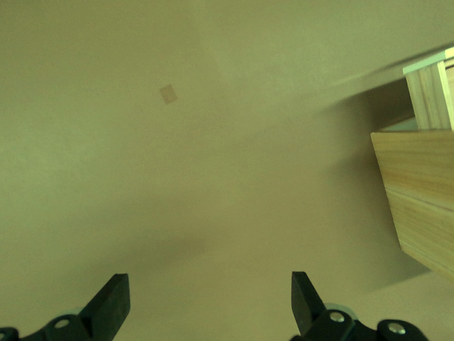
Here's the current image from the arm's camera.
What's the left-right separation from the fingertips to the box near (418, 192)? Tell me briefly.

Estimate: 32.0cm right.

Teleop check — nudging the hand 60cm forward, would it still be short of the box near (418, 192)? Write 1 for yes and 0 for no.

0

